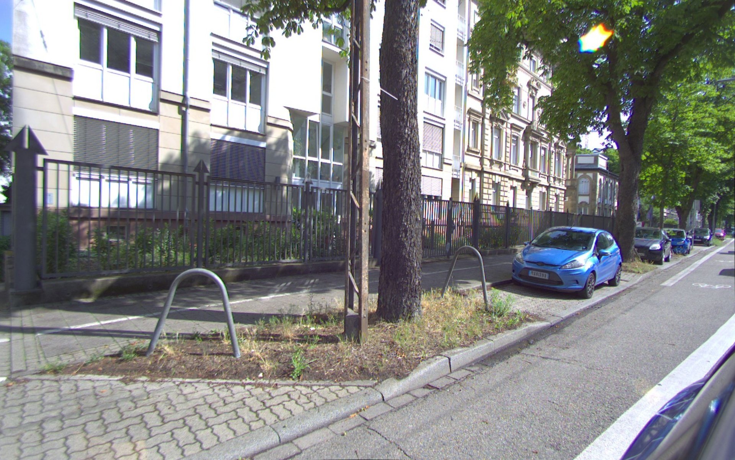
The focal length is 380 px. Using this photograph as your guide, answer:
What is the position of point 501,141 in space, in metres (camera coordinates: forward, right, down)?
(27.85, 10.19, -5.92)

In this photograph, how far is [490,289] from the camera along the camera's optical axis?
8275mm

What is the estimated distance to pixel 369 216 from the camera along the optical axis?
4.22 meters

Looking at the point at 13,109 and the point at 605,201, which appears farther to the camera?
the point at 605,201

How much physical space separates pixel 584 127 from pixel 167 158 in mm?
14009

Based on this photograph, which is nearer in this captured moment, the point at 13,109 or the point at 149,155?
the point at 13,109

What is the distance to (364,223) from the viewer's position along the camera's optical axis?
13.5 ft

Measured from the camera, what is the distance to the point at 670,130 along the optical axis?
17896 millimetres

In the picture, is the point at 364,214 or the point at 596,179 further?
the point at 596,179

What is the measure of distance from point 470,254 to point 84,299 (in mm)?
12054

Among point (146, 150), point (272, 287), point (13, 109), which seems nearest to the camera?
point (272, 287)

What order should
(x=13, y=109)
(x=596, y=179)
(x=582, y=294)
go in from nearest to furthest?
(x=582, y=294) < (x=13, y=109) < (x=596, y=179)

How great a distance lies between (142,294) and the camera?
20.4ft

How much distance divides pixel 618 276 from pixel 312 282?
7.89m

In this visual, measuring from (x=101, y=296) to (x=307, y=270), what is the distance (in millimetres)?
3982

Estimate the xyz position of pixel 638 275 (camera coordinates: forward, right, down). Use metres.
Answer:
(11.25, 8.18, 1.43)

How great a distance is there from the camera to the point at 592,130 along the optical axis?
15122 mm

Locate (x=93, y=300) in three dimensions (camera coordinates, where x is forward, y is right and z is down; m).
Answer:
(5.74, -4.06, 1.09)

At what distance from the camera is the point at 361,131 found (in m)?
4.12

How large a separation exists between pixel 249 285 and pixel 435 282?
12.8ft

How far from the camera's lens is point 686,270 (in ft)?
44.3

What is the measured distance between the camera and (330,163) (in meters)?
17.5

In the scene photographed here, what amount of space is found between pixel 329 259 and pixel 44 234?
18.4ft
